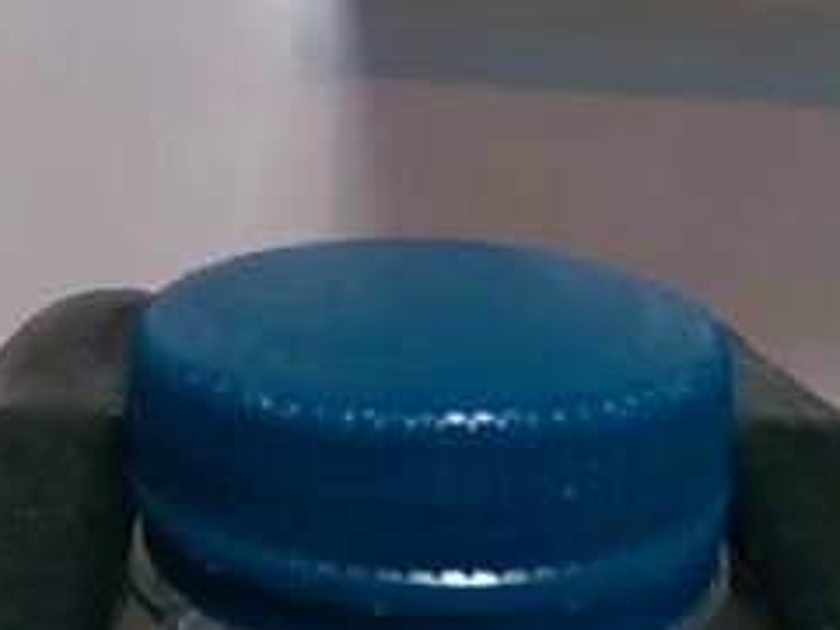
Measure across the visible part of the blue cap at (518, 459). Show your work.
Actual size: about 2.9 cm
Edge pixels: (131, 439), (729, 470)
Apparent size = sqrt((729 - 131)^2 + (470 - 439)^2) = 599 px
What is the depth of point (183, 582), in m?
0.067
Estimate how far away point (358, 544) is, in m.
0.061
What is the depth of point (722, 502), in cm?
7.0
